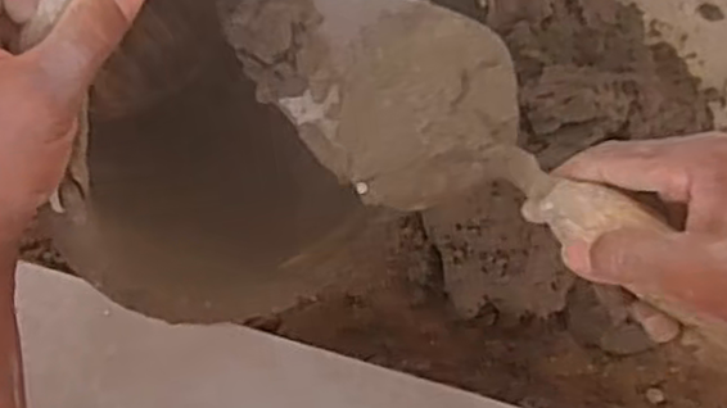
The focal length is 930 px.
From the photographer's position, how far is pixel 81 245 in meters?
0.392

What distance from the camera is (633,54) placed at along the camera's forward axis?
0.637 meters

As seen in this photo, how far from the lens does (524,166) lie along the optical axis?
0.433 meters

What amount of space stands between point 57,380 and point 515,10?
15.38 inches

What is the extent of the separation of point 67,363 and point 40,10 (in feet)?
1.122

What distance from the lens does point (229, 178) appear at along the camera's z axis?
627 mm

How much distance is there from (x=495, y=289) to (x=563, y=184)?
8.85 inches

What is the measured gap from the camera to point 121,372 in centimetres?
61.8

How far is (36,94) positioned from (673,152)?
0.823 ft

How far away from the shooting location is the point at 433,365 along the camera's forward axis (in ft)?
2.176

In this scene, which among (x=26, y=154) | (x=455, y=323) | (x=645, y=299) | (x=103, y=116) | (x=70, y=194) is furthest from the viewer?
(x=455, y=323)

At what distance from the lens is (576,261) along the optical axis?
39.2 cm

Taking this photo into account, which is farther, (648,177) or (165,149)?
(165,149)

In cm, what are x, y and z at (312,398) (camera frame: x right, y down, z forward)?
(-3.4, 12.9, 61.0)

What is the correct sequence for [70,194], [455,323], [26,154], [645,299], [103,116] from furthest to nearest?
[455,323]
[103,116]
[645,299]
[70,194]
[26,154]

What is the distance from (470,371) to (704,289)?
1.060ft

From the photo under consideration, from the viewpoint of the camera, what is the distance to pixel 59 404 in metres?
0.619

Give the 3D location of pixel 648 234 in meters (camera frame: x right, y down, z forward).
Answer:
(0.109, 0.012, 0.369)

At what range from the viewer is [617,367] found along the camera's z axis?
2.161 feet

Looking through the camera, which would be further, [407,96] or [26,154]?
[407,96]

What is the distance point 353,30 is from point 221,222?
240 mm

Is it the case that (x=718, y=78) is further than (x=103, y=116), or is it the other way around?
(x=718, y=78)

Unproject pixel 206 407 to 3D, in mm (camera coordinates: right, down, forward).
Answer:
(-106, 137, 614)
